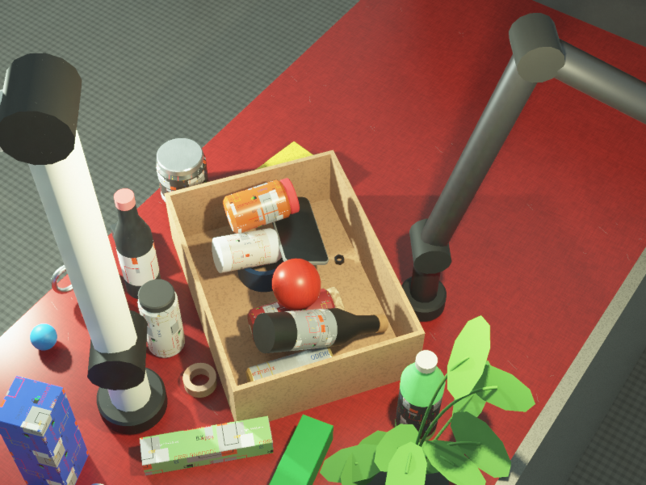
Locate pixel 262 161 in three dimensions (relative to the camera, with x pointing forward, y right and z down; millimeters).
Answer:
(1885, -113, -152)

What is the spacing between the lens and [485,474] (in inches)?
58.90

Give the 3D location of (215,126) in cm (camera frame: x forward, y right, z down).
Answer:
(313.3, -33.6, -36.2)

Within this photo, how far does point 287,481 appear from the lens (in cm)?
143.8

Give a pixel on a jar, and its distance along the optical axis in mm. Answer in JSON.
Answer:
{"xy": [161, 318], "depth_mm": 1524}

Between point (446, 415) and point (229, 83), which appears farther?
point (229, 83)

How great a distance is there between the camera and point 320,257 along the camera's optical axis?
163.7 cm

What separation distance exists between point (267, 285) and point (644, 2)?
3.241 ft

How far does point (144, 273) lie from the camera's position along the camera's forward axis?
5.359 feet

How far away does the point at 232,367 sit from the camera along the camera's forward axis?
1.603 meters

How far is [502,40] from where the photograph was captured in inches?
82.74

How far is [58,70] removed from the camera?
1.052 meters

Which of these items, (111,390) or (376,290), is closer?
(111,390)

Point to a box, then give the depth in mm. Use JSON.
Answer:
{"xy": [206, 445], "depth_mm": 1483}

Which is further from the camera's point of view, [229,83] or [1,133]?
[229,83]

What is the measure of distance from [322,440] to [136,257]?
41.7 centimetres

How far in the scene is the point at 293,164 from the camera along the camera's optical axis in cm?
172.0

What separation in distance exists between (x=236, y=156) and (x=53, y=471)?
0.715m

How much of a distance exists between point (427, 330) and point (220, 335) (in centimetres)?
34.0
